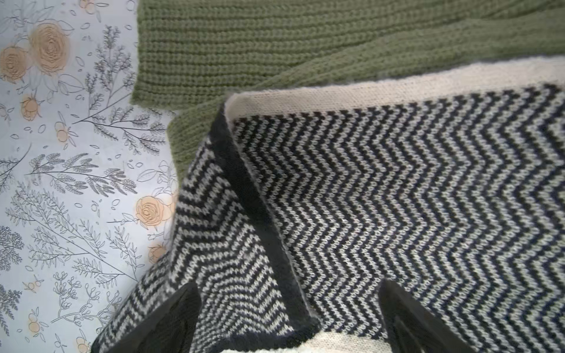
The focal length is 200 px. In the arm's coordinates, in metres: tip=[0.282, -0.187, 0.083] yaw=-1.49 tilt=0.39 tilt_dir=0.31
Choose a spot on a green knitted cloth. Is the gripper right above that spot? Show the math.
Green knitted cloth: pixel (214, 48)
Where the gripper would land: (292, 237)
Offset right in the image ≈ -0.059 m
Offset up in the image ≈ 0.137 m
Image right, in the arm's axes = (cos(yaw), sin(yaw)) = (cos(-1.49), sin(-1.49)) = (0.081, -0.997)
Image up, in the arm's axes = (-sin(yaw), cos(yaw)) = (0.997, 0.081)
Move = offset right × image right + offset up × image up = -0.059 × (0.081, -0.997) + 0.137 × (0.997, 0.081) = (0.132, 0.070) m
New position = tip + move = (0.282, -0.187) + (0.132, 0.070) = (0.414, -0.117) m
Length of the move = √(0.132² + 0.070²) = 0.149 m
Lined up (within 0.02 m)? 0.149 ≥ 0.02, so no
